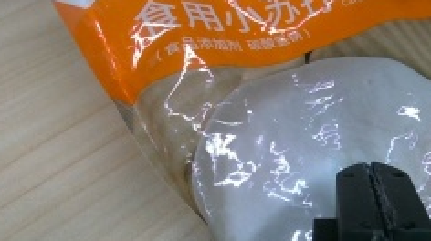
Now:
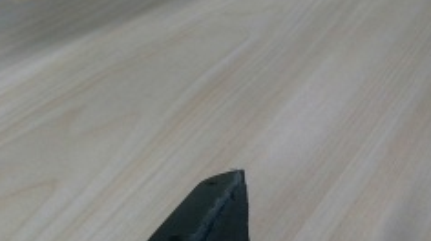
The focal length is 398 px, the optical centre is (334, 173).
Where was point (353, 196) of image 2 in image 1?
out of view
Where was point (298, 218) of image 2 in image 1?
out of view
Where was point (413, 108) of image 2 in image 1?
out of view
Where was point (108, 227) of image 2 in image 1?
out of view
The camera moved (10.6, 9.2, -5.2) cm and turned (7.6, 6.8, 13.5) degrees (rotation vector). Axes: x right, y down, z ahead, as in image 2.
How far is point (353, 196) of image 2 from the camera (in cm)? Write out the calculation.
In image 1: out of view, so can't triangulate
Estimated depth ~ 16.0 cm
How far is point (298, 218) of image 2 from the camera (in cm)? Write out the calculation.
In image 1: out of view, so can't triangulate
Estimated depth ~ 15.2 cm
